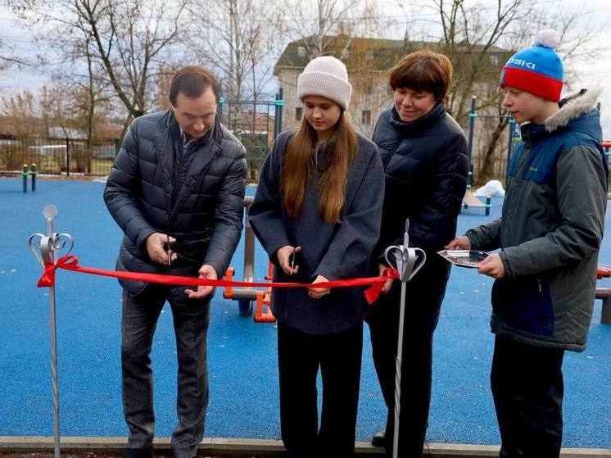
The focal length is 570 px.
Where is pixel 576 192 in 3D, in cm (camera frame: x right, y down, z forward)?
(102, -14, 216)

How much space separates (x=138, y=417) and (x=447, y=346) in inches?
116

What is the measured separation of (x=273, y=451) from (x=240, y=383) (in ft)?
3.30

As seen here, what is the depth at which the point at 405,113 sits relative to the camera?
259 cm

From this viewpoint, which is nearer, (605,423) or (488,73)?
(605,423)

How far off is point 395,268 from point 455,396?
5.93ft

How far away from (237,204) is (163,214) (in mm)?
345

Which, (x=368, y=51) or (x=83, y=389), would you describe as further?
(x=368, y=51)

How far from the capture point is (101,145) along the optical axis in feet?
92.5

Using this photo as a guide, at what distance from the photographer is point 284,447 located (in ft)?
10.1

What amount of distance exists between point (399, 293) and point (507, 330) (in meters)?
0.52

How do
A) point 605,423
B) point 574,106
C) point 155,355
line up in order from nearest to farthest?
1. point 574,106
2. point 605,423
3. point 155,355

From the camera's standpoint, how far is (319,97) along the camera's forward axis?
93.7 inches

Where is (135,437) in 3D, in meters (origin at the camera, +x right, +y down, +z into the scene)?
(-0.82, 1.00, 2.76)

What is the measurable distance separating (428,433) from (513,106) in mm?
2001

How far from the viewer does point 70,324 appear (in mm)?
5172

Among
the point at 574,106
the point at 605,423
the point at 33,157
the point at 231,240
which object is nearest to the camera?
the point at 574,106

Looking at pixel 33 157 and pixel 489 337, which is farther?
pixel 33 157

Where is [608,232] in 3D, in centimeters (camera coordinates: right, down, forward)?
(672, 7, 1271)

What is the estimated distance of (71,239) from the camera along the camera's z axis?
248 cm

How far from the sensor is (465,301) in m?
6.43

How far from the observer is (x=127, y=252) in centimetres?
271

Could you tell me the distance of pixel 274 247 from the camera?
8.04ft
